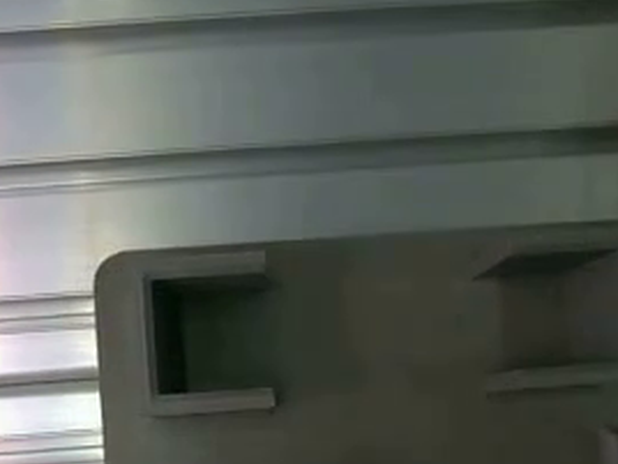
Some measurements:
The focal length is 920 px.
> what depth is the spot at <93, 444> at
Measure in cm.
25.4 cm
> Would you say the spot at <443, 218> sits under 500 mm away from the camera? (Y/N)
Y
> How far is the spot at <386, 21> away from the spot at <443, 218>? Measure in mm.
62 mm
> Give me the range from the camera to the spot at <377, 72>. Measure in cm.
28.0 cm
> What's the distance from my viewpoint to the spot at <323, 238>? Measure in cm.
26.9 cm
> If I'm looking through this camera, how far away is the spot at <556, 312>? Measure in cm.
26.4 cm
